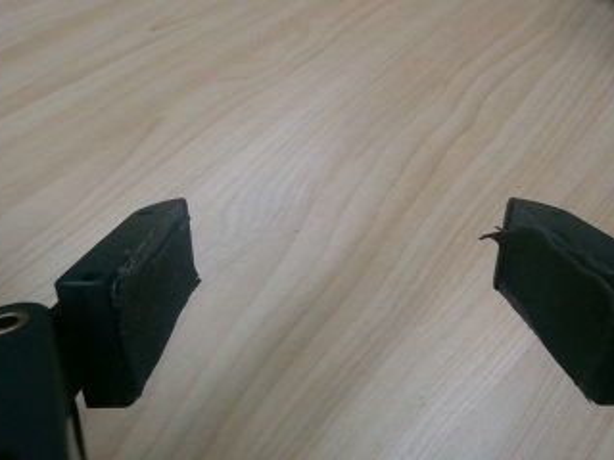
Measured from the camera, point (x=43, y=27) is 0.27 metres away.
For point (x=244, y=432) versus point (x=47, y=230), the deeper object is point (x=47, y=230).
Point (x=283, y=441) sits 0.17 metres from the camera.
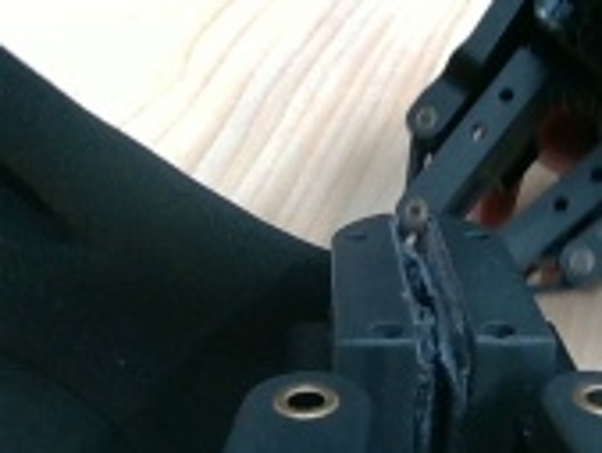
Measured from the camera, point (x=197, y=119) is 0.25 metres away.
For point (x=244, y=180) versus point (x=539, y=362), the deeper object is point (x=244, y=180).
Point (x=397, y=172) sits 0.26 metres from the camera.
